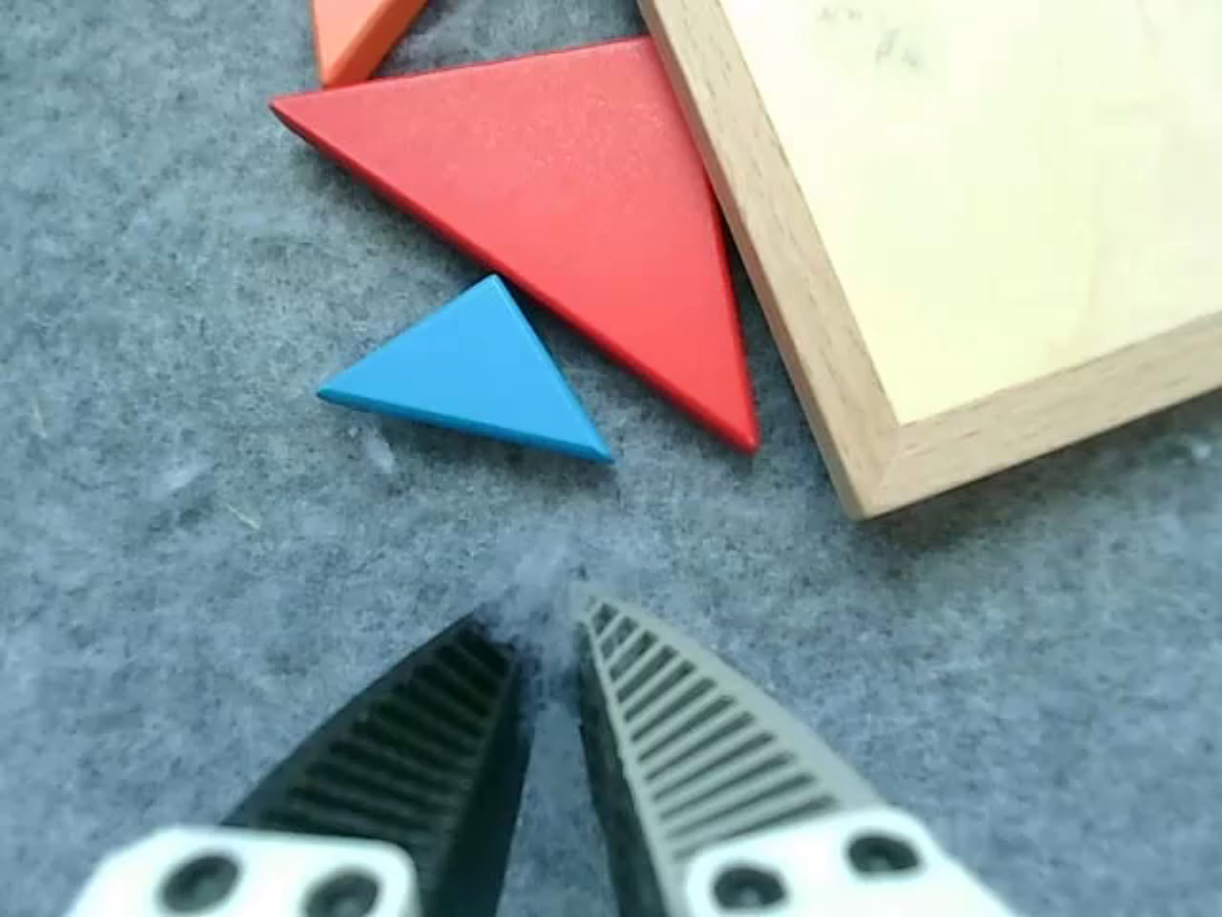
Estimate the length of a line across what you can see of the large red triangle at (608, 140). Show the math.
Actual span ≈ 4.1 cm
Endpoints: (510, 279), (662, 66)
Span in pixels = √((662 - 510)² + (279 - 66)²) = 262 px
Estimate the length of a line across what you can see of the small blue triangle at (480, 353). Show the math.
Actual span ≈ 2.4 cm
Endpoints: (463, 430), (497, 277)
Span in pixels = √((497 - 463)² + (430 - 277)²) = 157 px
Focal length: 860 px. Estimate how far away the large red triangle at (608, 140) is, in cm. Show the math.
Distance from the camera = focal length · actual span / span in pixels = 860 · 4.1 / 262 = 13.5 cm
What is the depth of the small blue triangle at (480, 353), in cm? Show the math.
Distance from the camera = focal length · actual span / span in pixels = 860 · 2.4 / 157 = 13.1 cm
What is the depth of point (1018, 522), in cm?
13.0
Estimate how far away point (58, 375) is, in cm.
14.8
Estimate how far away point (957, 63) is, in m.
0.137
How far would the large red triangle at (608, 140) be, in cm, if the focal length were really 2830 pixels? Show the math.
Distance from the camera = focal length · actual span / span in pixels = 2830 · 4.1 / 262 = 44.3 cm
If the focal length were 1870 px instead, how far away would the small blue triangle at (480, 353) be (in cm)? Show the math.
Distance from the camera = focal length · actual span / span in pixels = 1870 · 2.4 / 157 = 28.6 cm
